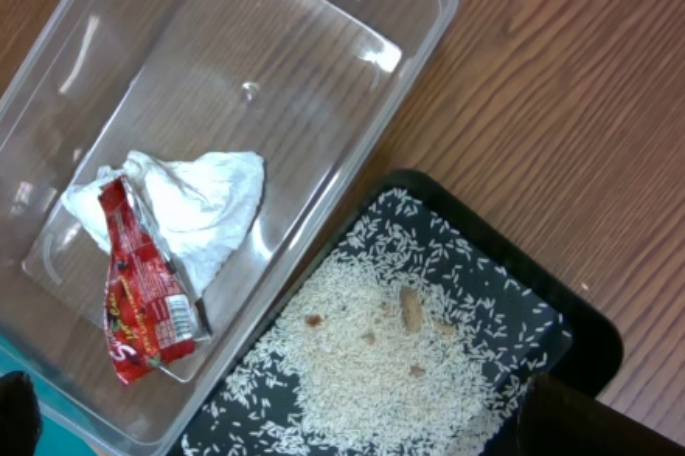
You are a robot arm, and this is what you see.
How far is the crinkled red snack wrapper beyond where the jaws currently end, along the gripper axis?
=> 21.1 centimetres
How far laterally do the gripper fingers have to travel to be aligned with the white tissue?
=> 5.5 centimetres left
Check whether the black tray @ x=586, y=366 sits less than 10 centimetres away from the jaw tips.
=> no
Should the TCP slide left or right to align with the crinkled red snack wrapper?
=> left
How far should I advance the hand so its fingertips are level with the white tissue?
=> 25.0 centimetres
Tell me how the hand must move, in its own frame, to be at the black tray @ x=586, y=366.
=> 19.8 centimetres right, 15.1 centimetres down, 18.3 centimetres forward
